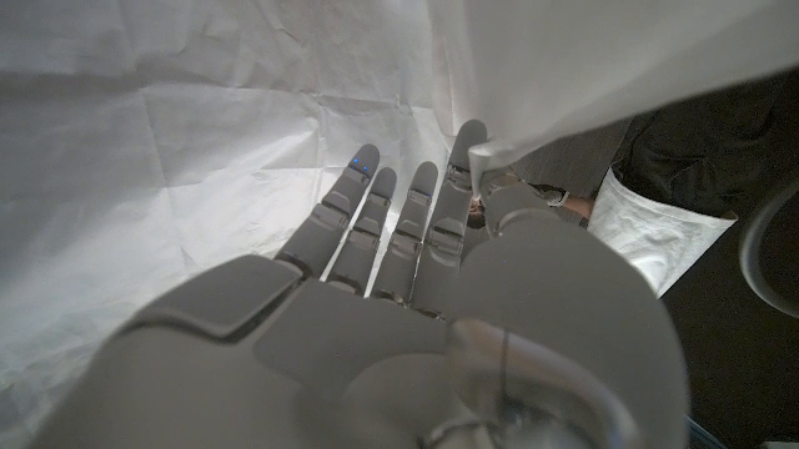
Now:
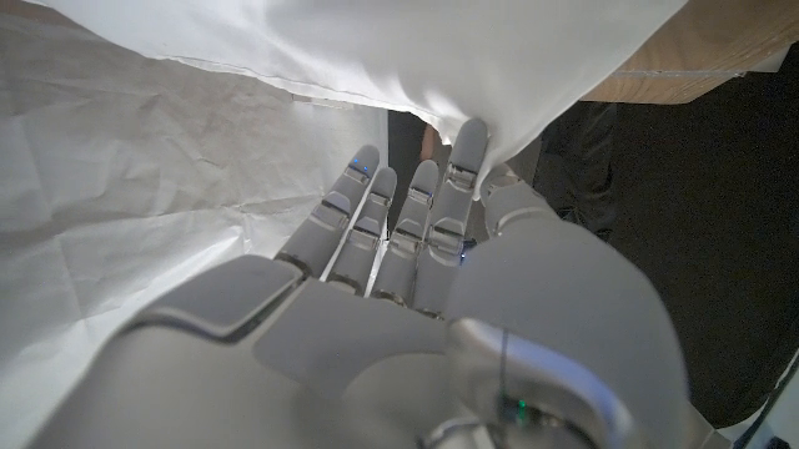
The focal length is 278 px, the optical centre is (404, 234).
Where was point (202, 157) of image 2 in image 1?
[283, 28]
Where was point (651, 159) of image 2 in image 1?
out of view
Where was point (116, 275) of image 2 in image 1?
[197, 146]
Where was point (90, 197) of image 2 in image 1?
[172, 51]
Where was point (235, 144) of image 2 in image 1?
[317, 19]
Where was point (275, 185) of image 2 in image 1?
[353, 80]
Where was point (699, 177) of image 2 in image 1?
out of view
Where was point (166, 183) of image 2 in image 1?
[246, 51]
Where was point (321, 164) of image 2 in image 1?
[400, 67]
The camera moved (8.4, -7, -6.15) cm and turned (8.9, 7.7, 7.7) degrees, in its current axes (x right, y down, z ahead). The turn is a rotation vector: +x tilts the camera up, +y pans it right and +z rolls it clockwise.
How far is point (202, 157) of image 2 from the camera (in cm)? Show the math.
Match in image 1: (283, 28)
Lens distortion: small, but non-square pixels can throw off triangulation
Depth ≈ 50.4 cm
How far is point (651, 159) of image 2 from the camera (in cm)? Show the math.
Match in image 1: out of view, so can't triangulate
Depth ≈ 134.4 cm
